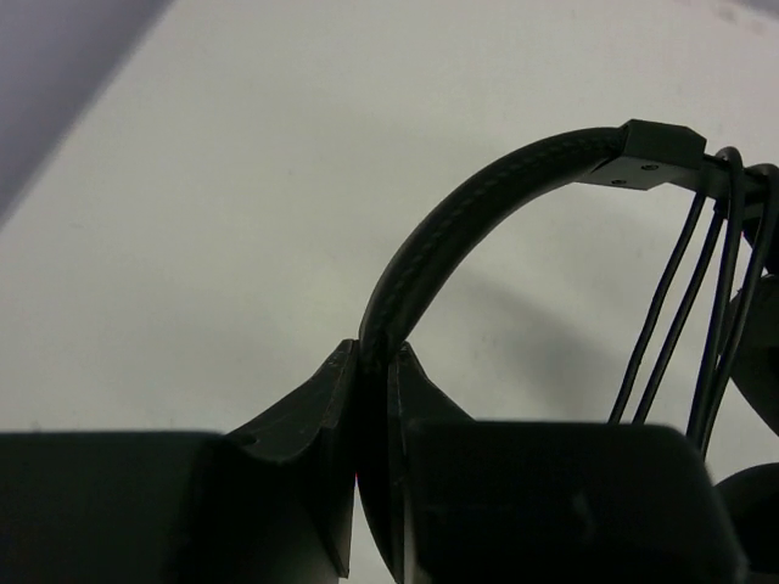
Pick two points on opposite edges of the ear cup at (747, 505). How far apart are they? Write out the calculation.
Actual size ≈ 2.8 cm
Edges: (747, 469), (747, 556)
Size in pixels = 556 - 469 = 87 px
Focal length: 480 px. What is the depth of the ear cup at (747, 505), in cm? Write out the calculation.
Depth = focal length × actual size / size in pixels = 480 × 2.8 / 87 = 15.4 cm
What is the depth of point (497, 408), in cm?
33.4
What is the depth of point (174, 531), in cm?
3.2
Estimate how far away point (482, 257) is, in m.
0.359
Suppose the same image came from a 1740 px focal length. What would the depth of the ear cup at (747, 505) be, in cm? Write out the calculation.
Depth = focal length × actual size / size in pixels = 1740 × 2.8 / 87 = 56.0 cm
